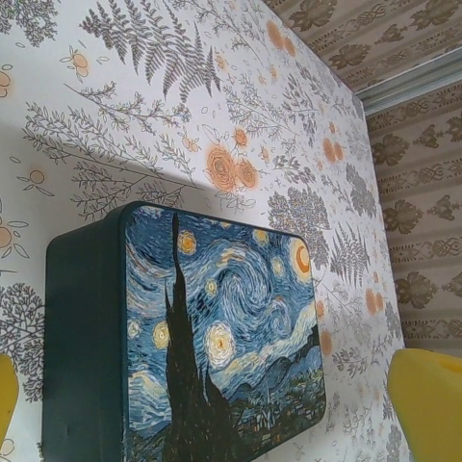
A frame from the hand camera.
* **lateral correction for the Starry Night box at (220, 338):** right
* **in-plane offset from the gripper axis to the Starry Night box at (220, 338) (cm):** right by 1; down by 6
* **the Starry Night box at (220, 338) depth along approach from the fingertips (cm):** 8
